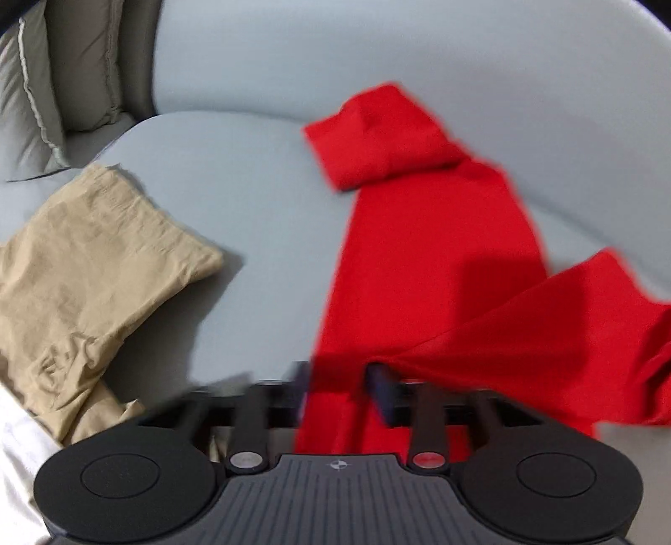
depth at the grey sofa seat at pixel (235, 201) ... 232 mm.
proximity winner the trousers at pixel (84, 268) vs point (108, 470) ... Point (108, 470).
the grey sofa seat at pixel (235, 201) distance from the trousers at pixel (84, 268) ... 132 mm.
